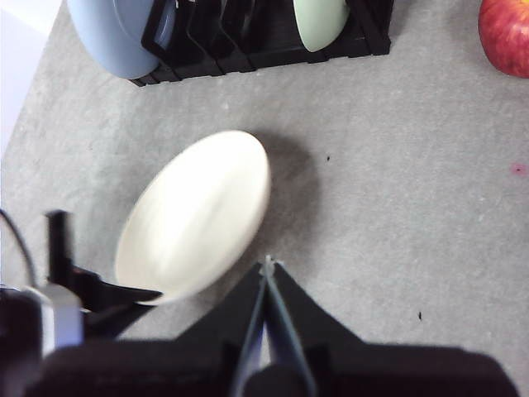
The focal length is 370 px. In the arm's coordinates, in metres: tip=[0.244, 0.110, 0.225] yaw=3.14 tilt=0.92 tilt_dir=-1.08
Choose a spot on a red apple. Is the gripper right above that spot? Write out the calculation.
Red apple: at (504, 18)
Spot straight below the gripper: (415, 330)
Offset right in the picture ~ 0.104 m
Offset up in the picture ~ 0.195 m
Picture right, in the arm's axes = (cos(yaw), sin(yaw)) = (cos(3.14), sin(3.14)) = (-1.000, 0.002)
Picture up, in the arm's axes = (-sin(yaw), cos(yaw)) = (-0.002, -1.000)
Move = offset right * picture right + offset up * picture up = 0.104 * (-1.000, 0.002) + 0.195 * (-0.002, -1.000) = (-0.104, -0.195) m
Target = tip + move = (0.244, 0.110) + (-0.104, -0.195) = (0.140, -0.085) m
Distance to move = sqrt((-0.104)**2 + (-0.195)**2) = 0.221 m
Lined up (within 0.02 m)? 0.221 >= 0.02, so no
